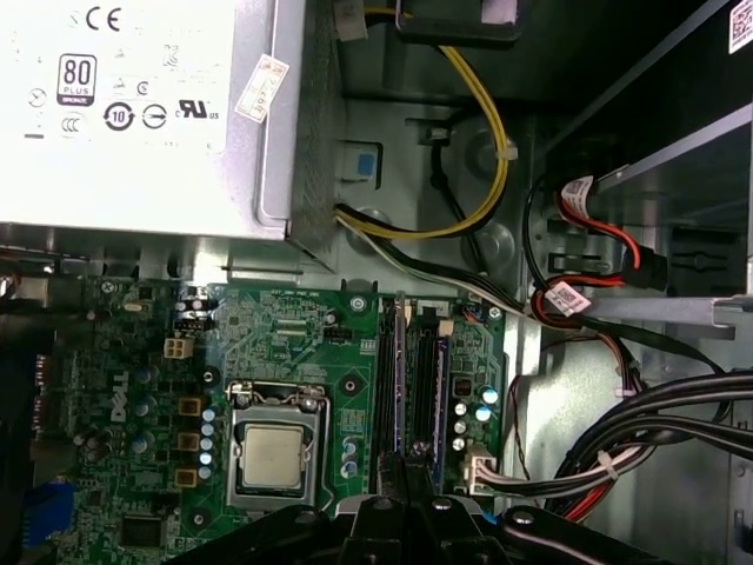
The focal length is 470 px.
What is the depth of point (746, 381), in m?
0.171
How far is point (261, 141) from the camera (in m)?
0.107
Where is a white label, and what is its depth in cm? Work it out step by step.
Pixel: (568, 300)
Endpoints: (553, 286), (580, 311)
Apparent span = sqrt((580 - 553)**2 + (311 - 286)**2) = 37 px
Real span ~ 1.4 cm
Depth = focal length * real span / apparent span = 470 * 1.4 / 37 = 17.8 cm
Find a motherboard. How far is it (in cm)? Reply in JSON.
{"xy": [215, 406], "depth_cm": 24.5}
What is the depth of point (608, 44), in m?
0.183
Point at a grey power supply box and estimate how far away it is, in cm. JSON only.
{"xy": [171, 126], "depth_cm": 10.7}
